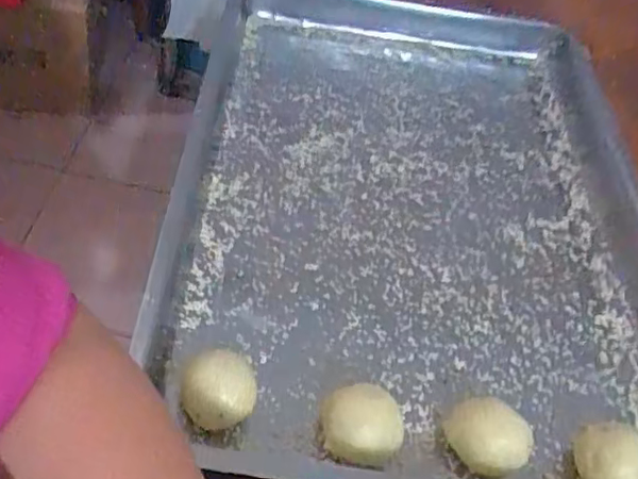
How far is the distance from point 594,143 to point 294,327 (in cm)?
40.0

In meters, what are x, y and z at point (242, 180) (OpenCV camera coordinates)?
(-0.068, -0.053, 0.578)

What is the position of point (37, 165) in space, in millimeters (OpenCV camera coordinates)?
(-206, -55, 460)

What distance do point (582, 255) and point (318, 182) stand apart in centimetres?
23.0

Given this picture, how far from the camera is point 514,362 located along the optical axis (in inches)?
19.43

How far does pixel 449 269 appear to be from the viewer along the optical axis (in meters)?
0.552

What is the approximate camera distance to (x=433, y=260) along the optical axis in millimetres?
553

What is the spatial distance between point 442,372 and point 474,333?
4.9 cm

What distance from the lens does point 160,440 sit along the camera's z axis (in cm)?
25.0

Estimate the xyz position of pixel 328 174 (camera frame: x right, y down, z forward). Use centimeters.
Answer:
(0.7, -6.0, 60.4)

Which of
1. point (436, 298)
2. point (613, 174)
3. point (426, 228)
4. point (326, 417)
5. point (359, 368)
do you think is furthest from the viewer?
point (613, 174)

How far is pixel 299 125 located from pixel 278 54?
0.430 ft

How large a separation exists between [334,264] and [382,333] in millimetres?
71

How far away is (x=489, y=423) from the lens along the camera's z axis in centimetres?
41.1

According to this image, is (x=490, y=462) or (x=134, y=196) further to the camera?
(x=134, y=196)

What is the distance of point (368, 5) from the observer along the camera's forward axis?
2.572 ft

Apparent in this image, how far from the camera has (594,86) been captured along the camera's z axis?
73.0 centimetres

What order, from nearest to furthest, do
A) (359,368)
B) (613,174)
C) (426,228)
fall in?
(359,368) < (426,228) < (613,174)

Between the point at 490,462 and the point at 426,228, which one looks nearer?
the point at 490,462

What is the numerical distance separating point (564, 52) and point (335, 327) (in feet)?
1.466

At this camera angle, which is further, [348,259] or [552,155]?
[552,155]

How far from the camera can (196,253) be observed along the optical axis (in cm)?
50.1

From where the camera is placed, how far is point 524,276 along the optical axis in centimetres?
55.6
